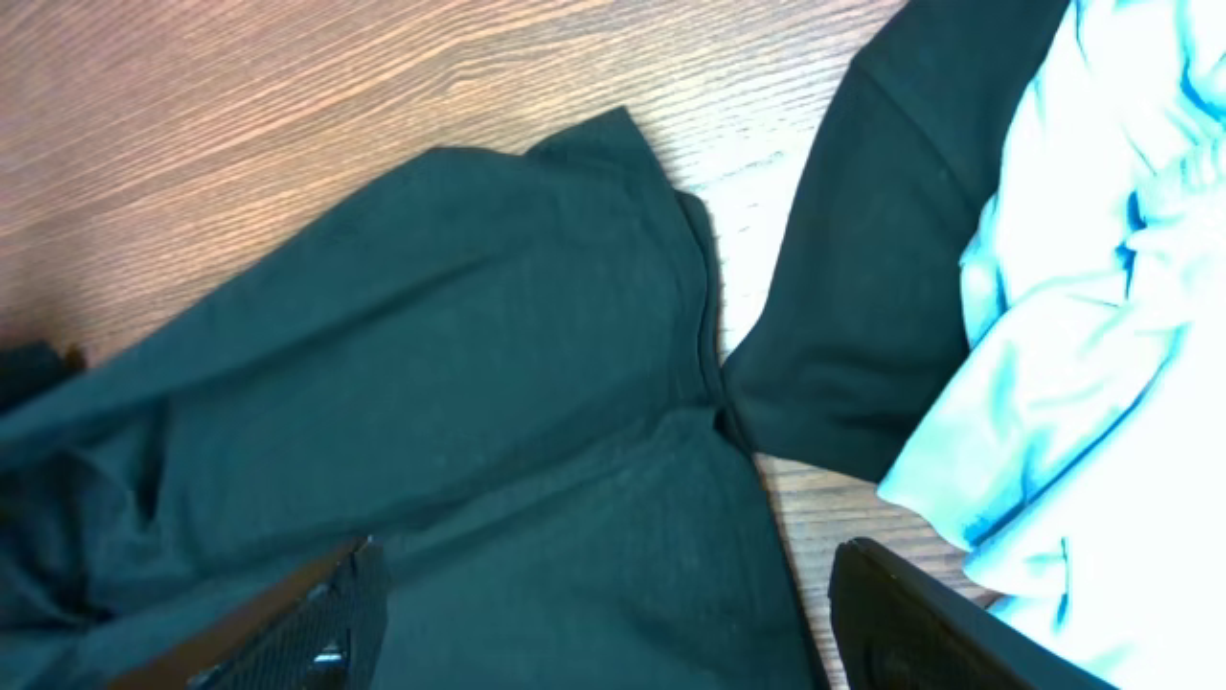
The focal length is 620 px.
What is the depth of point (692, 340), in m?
0.28
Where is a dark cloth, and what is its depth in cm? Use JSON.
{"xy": [435, 390], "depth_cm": 32.6}
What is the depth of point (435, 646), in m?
0.32
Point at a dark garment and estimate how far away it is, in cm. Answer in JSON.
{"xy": [845, 363], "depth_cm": 26.2}
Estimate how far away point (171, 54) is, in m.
0.39
